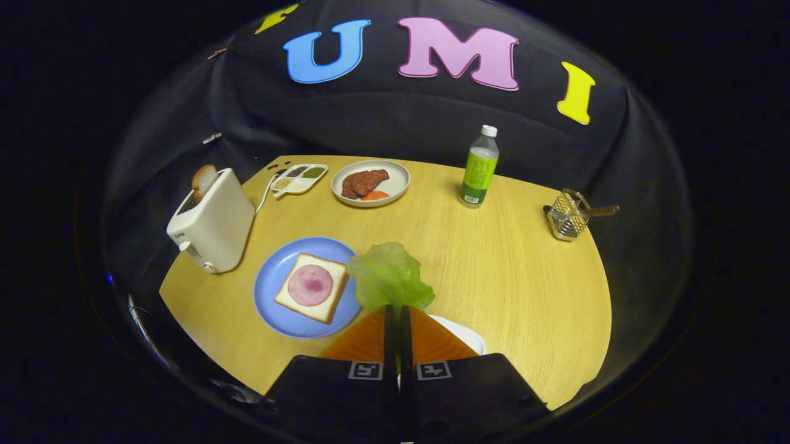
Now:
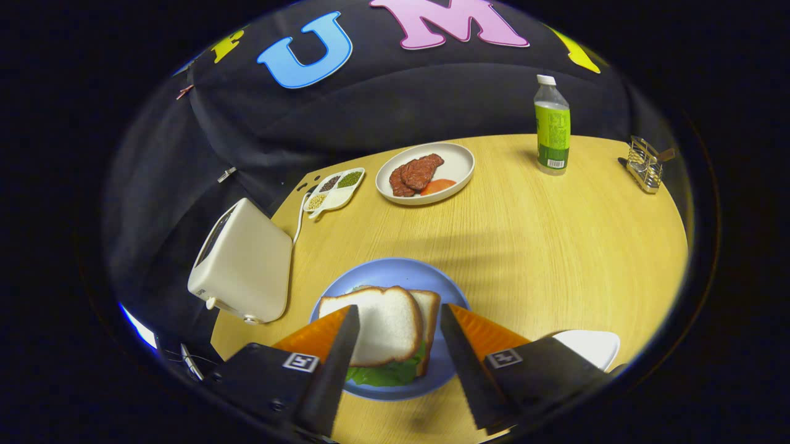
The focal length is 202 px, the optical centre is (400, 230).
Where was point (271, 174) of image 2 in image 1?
[248, 148]
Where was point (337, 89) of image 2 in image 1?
[333, 92]
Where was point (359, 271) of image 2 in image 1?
[301, 243]
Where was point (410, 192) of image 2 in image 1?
[354, 195]
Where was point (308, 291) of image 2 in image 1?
[259, 252]
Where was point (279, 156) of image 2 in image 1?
[262, 134]
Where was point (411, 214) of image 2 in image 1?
[349, 212]
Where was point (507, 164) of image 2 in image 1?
[435, 191]
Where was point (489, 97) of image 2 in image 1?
[450, 133]
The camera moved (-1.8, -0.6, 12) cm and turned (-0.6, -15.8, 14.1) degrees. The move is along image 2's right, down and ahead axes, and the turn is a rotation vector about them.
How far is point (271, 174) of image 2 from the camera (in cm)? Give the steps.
In image 1: (248, 148)
Lens distortion: too large to triangulate
Depth ~ 76.4 cm
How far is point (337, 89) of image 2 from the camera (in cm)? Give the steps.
In image 1: (333, 92)
Lens distortion: too large to triangulate
Depth ~ 42.4 cm
